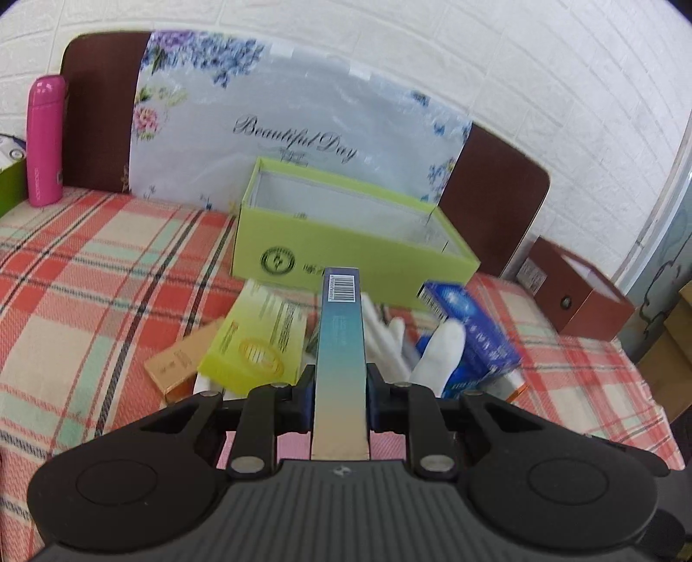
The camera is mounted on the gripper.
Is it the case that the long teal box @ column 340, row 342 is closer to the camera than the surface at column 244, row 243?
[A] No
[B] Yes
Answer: [B]
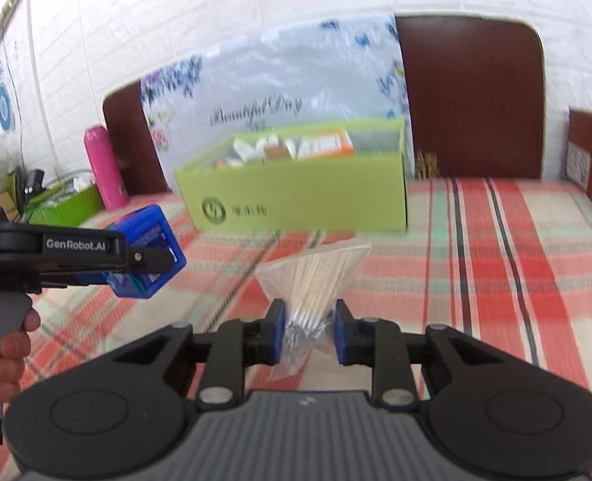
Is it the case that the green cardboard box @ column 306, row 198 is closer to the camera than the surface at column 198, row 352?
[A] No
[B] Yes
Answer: [A]
